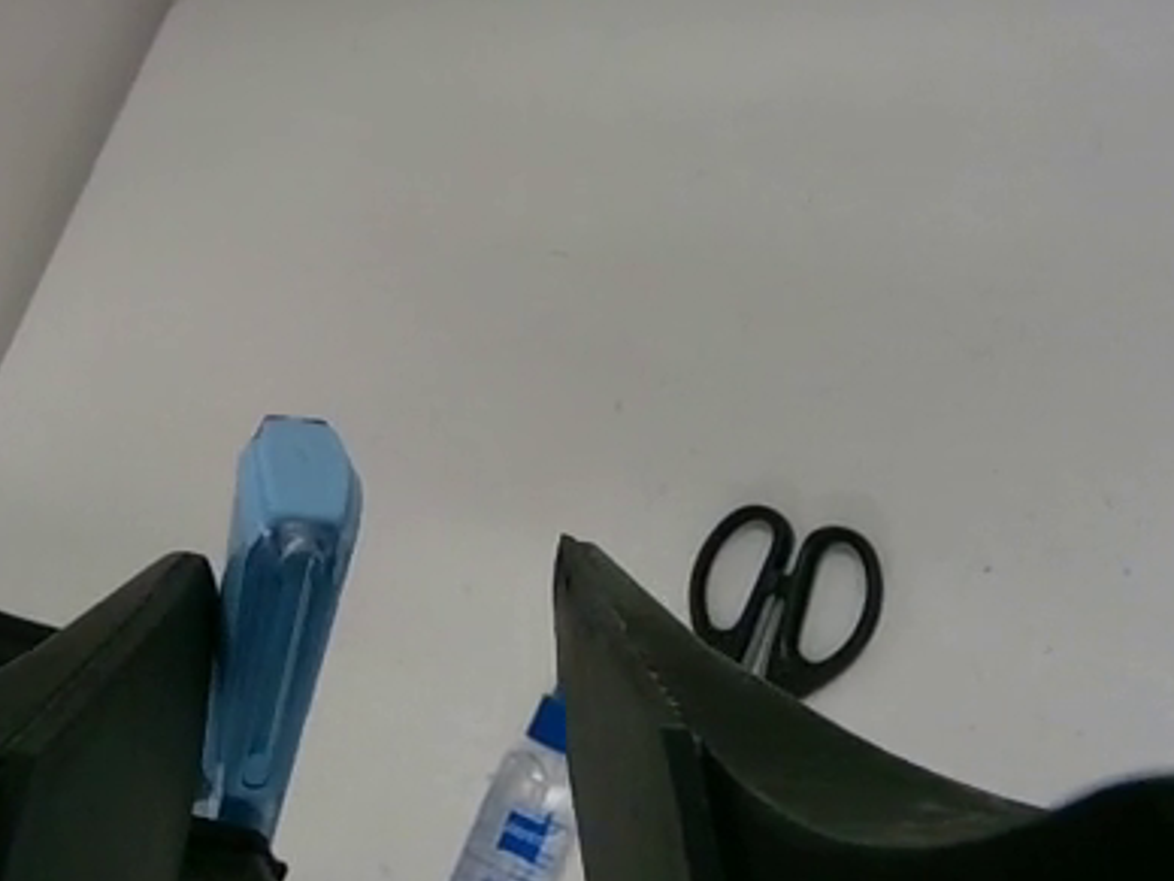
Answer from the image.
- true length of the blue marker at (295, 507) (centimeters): 5
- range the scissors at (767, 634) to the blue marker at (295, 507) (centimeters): 29
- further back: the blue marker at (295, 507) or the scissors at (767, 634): scissors
